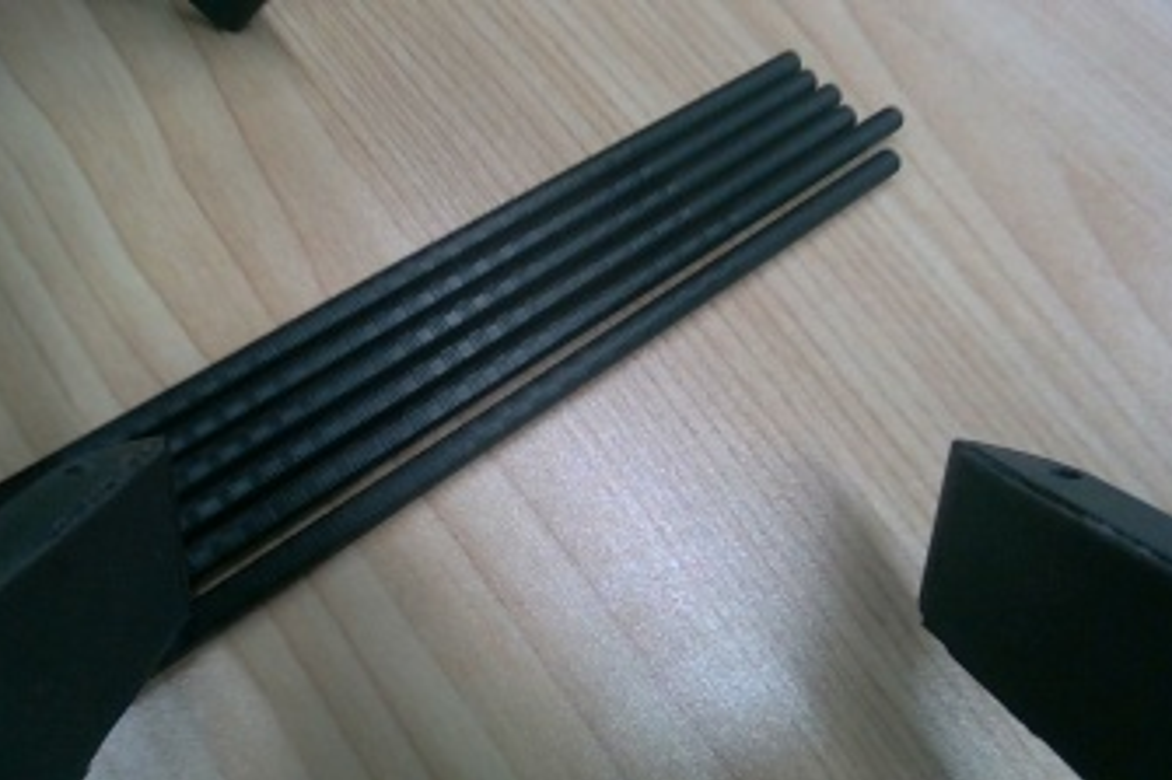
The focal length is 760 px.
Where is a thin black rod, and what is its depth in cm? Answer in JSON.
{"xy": [372, 505], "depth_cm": 10.3}
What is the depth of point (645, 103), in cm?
12.9
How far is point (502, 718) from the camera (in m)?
0.096
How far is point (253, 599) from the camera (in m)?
0.100
